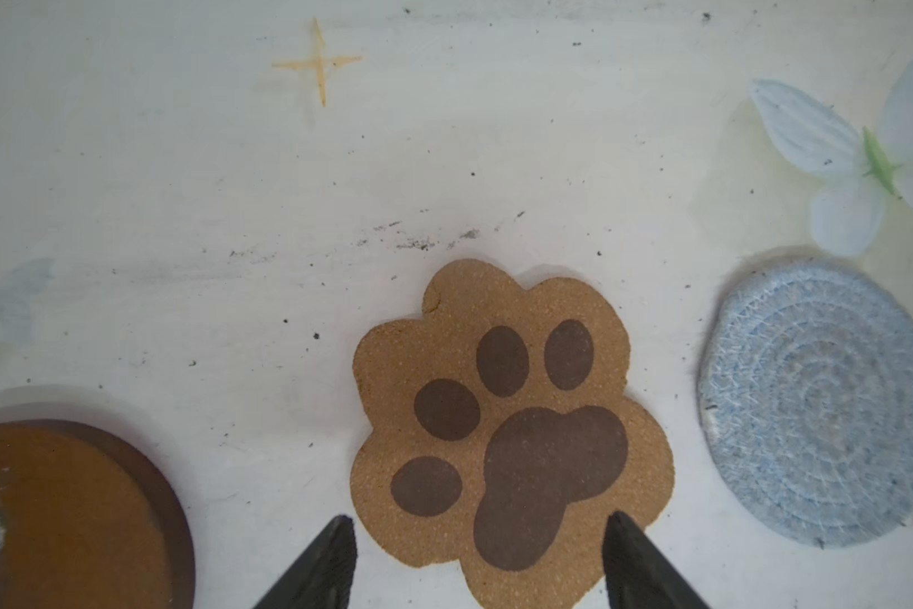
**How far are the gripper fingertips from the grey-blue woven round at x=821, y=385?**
Distance from the fingertips to the grey-blue woven round at x=821, y=385: 6.1 in.

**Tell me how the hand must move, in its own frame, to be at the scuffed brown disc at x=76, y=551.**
In the end effector's own frame, reaching the scuffed brown disc at x=76, y=551 takes a move of 5.1 in left, 1.1 in down and 0.7 in forward.

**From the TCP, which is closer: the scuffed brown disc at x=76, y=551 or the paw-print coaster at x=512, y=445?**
Comparing distances from the fingertips to the scuffed brown disc at x=76, y=551 and to the paw-print coaster at x=512, y=445, the shorter one belongs to the paw-print coaster.

